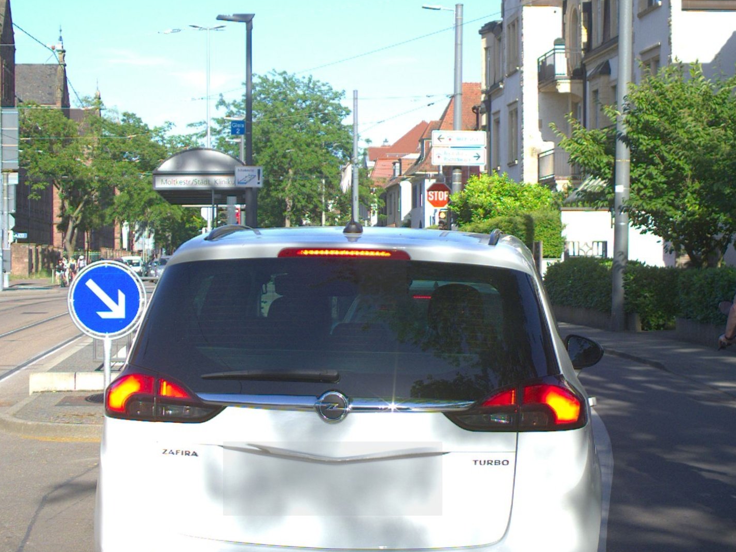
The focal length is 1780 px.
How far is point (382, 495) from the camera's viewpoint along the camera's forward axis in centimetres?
586

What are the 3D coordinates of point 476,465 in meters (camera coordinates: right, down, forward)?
(0.35, 0.61, 5.79)

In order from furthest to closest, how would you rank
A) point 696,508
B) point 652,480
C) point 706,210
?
point 706,210
point 652,480
point 696,508

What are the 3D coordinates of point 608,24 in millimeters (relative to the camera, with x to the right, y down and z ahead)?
(8459, -8777, 62734)

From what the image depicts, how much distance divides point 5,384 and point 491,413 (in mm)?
15537

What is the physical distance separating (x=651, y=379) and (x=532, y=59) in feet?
154

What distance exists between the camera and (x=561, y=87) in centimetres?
6608

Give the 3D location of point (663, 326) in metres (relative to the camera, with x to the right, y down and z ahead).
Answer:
(5.70, 0.96, 34.47)

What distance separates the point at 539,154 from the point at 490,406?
6181 centimetres

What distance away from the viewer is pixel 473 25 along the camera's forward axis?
59.5 metres

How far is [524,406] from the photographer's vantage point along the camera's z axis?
5.90 meters

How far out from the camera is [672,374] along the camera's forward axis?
2412 centimetres

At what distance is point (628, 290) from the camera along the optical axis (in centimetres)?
3565

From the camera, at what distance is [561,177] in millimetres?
66854

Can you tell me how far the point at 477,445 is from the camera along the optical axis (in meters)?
5.77

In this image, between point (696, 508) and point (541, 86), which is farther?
point (541, 86)

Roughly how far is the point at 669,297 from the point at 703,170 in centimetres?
248

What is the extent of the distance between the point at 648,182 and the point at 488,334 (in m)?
31.1

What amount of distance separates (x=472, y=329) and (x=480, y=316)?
52mm

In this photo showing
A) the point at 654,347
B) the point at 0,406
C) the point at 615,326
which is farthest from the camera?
the point at 615,326

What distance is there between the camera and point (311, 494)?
593cm

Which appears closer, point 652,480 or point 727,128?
point 652,480

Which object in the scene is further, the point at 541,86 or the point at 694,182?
the point at 541,86
